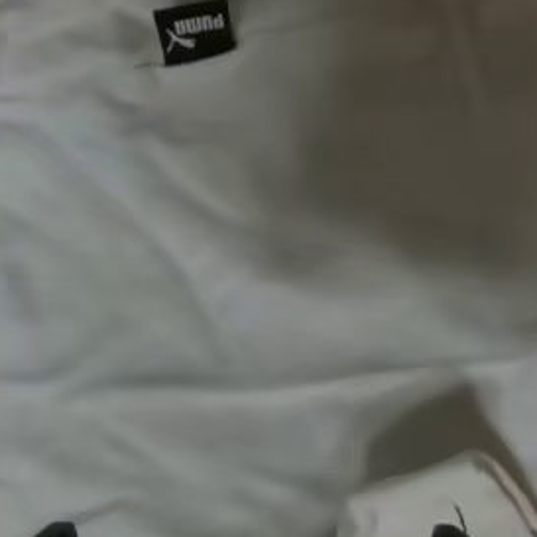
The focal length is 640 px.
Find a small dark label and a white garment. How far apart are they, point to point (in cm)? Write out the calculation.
Small dark label: pixel (195, 28), depth ≈ 14.8 cm
White garment: pixel (65, 282), depth ≈ 17.0 cm
Offset in the image plane ≈ 6.8 cm
Depth offset = 17.0 - 14.8 = 2.2 cm
Distance = √(offset in the image plane² + depth offset²) = √(6.8² + 2.2²) = 7.1 cm
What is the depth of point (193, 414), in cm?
16.7
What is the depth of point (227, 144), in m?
0.154
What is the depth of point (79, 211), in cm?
16.6
